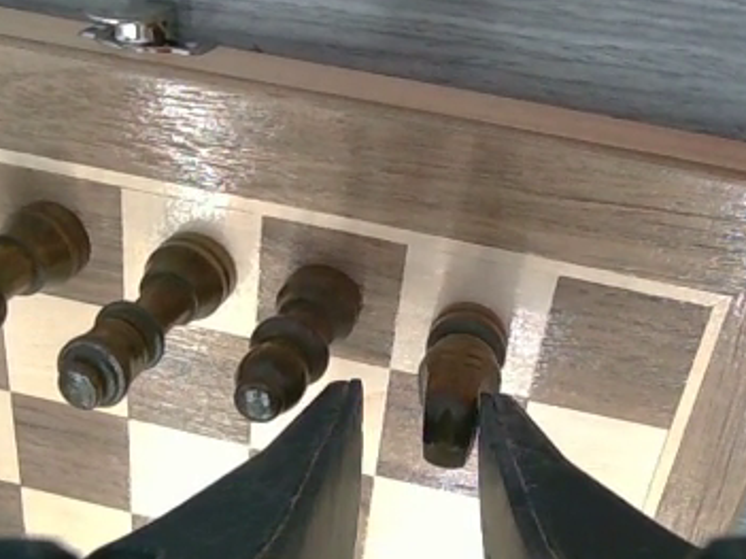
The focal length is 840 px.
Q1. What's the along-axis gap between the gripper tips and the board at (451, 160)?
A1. ~0.040 meters

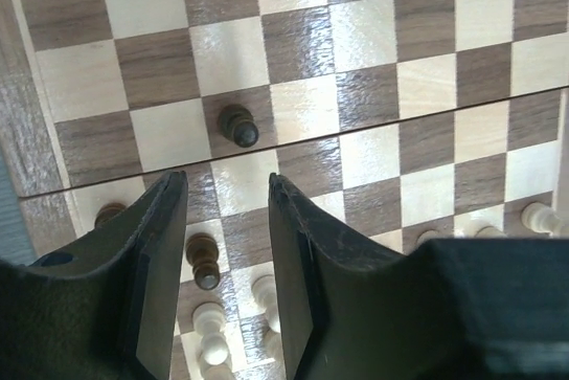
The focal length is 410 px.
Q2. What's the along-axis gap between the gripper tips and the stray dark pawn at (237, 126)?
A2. ~0.021 meters

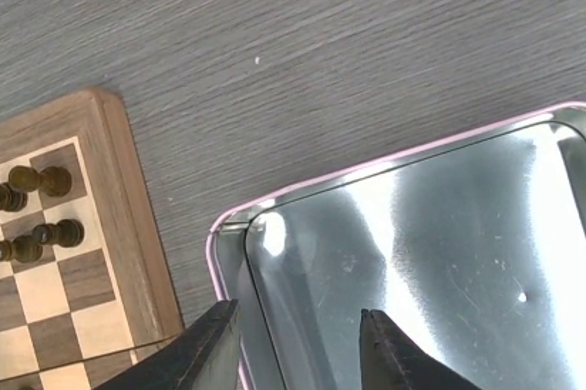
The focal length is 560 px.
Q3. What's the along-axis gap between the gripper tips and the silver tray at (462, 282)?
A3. ~0.088 meters

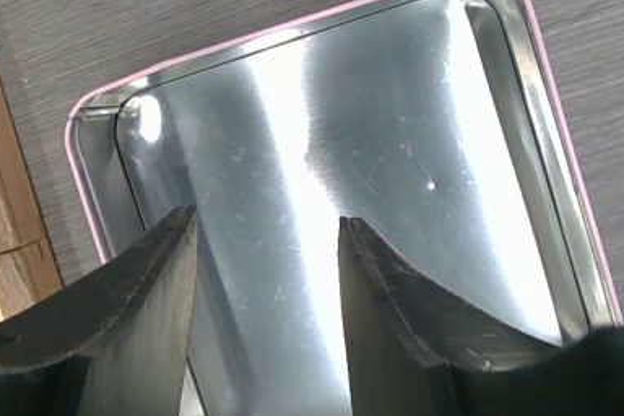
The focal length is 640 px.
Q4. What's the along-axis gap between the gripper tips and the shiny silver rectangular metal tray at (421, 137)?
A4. ~0.104 meters

